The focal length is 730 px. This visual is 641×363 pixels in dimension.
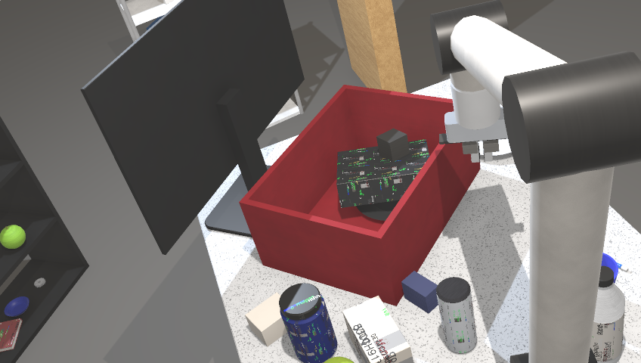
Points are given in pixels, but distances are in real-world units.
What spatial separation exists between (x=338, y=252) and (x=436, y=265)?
19.9 cm

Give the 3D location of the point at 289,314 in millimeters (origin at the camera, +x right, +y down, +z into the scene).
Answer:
(-49, 212, 1159)

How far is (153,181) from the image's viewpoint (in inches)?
50.71

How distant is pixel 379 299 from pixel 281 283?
253mm

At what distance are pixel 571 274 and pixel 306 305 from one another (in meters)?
0.57

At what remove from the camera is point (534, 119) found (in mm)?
529

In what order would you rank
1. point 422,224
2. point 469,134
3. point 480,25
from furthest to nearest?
point 422,224 → point 469,134 → point 480,25

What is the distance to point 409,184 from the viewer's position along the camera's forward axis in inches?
56.14

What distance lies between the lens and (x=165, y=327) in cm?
238.1

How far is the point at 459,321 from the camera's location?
113.3 centimetres

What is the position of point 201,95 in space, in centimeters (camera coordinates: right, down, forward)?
(-22.6, -16.3, 137.9)

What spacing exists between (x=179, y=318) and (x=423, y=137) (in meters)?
1.22

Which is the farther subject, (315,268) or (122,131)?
(315,268)

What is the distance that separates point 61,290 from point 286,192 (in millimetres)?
1489

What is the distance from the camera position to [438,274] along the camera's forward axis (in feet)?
4.37

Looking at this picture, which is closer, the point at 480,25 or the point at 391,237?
the point at 480,25

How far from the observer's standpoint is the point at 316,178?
5.037ft

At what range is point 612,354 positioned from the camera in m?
1.10

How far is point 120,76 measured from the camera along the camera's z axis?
3.884 ft

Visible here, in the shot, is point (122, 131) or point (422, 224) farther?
point (422, 224)

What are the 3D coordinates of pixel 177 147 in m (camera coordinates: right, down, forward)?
(-0.263, -0.063, 1.334)

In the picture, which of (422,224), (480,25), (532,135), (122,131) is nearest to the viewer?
(532,135)

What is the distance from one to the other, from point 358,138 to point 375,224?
0.26 meters
